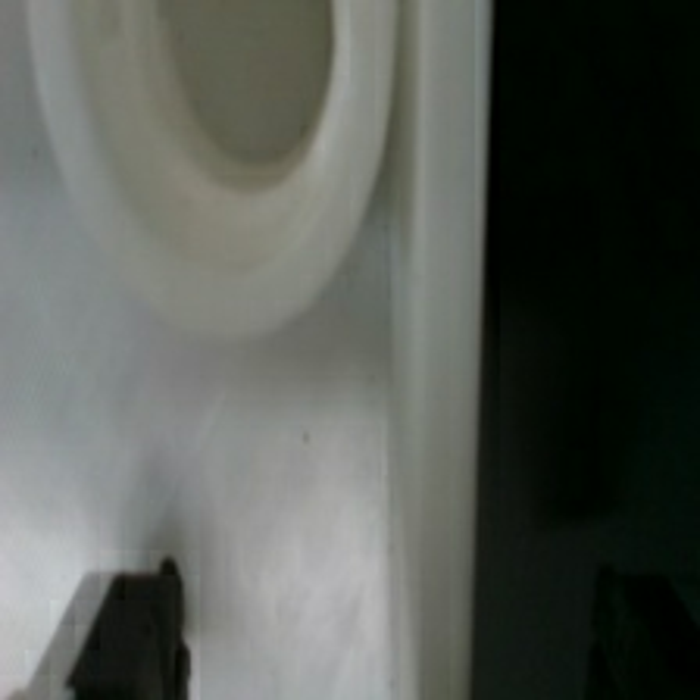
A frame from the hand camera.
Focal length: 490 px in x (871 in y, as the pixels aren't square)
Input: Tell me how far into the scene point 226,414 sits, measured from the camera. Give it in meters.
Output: 0.089 meters.
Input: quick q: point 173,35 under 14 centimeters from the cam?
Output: Yes.
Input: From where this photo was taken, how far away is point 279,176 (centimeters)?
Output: 7.6 centimeters.
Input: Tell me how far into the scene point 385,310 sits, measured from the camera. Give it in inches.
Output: 3.4 inches.
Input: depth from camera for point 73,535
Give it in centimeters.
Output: 9.2 centimeters.
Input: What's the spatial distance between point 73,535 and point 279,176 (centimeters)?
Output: 5.6 centimeters.
